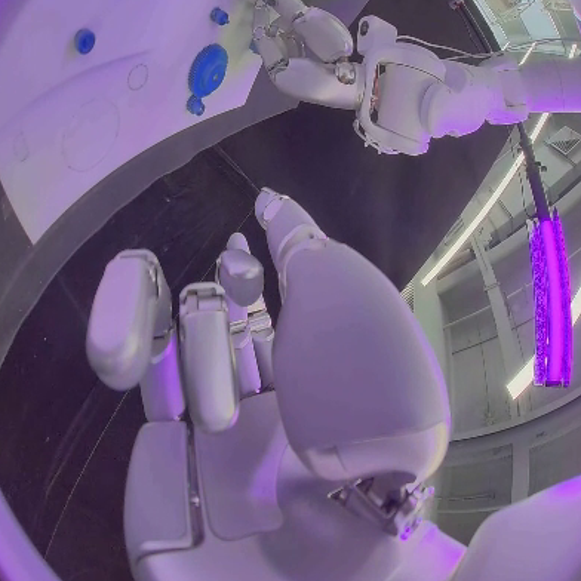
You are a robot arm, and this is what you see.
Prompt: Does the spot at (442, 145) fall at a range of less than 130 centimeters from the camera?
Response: Yes

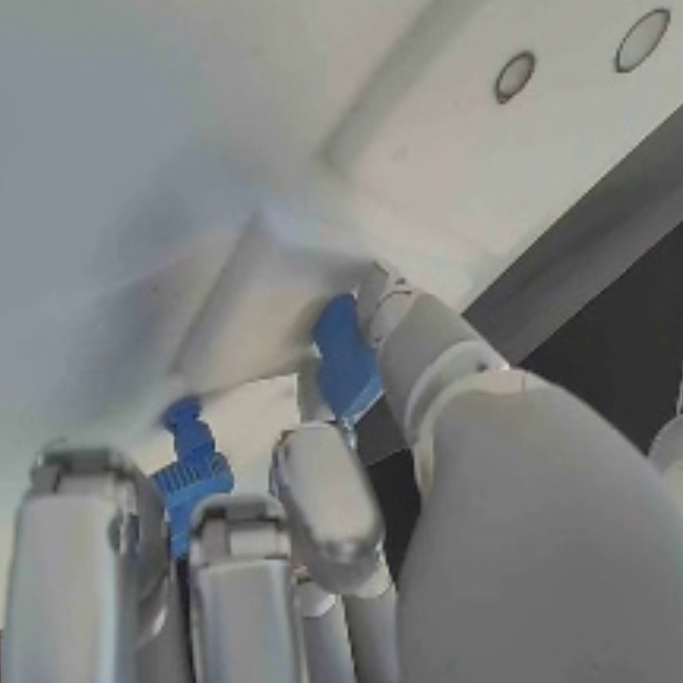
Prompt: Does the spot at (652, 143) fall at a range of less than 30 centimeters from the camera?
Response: Yes

